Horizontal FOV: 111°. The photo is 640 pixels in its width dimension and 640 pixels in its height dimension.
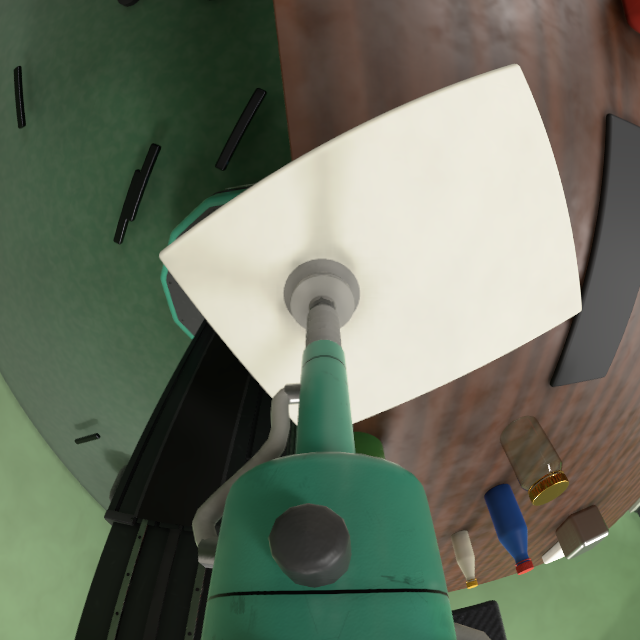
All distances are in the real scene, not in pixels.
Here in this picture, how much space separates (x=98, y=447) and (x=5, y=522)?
944 mm

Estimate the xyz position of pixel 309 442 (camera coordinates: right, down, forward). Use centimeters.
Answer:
(-0.3, 3.4, 8.8)

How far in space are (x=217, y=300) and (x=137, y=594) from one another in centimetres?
39.5

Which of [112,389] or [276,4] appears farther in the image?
[112,389]

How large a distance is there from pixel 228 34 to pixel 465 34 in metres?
0.923

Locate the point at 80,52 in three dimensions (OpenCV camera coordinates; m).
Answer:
(-0.870, -0.972, 0.683)

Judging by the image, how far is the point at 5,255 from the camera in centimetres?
105.0

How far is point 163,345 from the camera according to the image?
4.229ft

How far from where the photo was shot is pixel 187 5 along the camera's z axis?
658 mm

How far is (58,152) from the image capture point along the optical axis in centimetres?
86.7

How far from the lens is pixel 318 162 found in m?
0.154

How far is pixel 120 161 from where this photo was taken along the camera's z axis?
0.917 metres

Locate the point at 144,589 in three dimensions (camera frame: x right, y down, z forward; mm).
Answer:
(-218, 335, 271)

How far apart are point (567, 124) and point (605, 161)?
0.068m

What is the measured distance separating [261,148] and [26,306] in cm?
139.0

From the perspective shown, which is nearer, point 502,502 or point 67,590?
point 502,502

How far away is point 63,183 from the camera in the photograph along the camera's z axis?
930mm

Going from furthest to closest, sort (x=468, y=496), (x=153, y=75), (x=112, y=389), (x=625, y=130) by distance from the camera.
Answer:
(x=112, y=389) > (x=153, y=75) > (x=468, y=496) > (x=625, y=130)

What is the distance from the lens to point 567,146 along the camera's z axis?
9.73 inches

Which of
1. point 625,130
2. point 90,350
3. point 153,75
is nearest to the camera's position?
point 625,130

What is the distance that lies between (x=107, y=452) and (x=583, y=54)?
252.1cm

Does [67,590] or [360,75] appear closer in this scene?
[360,75]

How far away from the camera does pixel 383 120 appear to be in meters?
0.142
